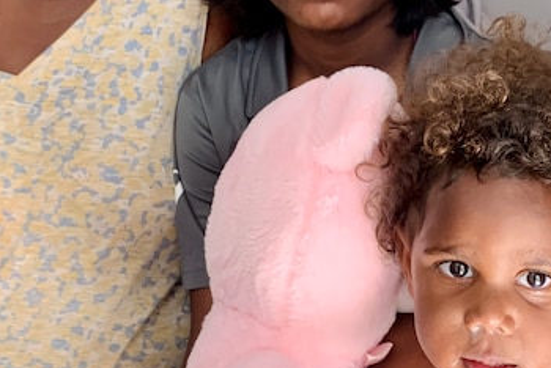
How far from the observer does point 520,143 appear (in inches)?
29.0

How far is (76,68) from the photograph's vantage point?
1235 mm

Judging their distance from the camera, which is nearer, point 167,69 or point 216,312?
point 216,312

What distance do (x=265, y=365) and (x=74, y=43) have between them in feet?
1.98

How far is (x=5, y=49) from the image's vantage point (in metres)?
1.29

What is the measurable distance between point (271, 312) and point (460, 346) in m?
0.18

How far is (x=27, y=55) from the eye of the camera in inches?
50.4

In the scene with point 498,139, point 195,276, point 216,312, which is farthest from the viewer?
point 195,276

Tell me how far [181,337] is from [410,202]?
1.79 ft

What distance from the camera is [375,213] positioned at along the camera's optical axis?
32.4 inches

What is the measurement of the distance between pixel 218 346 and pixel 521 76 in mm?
365

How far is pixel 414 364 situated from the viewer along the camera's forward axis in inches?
34.0

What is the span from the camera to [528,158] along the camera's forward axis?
2.40 ft

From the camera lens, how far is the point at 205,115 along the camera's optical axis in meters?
1.13

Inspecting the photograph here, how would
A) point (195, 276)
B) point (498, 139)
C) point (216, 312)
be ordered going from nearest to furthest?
point (498, 139)
point (216, 312)
point (195, 276)

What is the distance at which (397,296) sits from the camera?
870 millimetres

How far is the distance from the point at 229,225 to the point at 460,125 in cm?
24

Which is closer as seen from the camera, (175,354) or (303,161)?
(303,161)

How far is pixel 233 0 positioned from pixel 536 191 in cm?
56

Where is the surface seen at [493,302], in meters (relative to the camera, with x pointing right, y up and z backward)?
(0.17, -0.09, -0.72)

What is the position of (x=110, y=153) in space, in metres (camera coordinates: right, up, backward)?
(-0.21, 0.04, -1.21)

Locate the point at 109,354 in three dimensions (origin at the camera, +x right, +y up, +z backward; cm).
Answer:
(-21, -21, -120)

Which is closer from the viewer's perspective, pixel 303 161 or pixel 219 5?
pixel 303 161
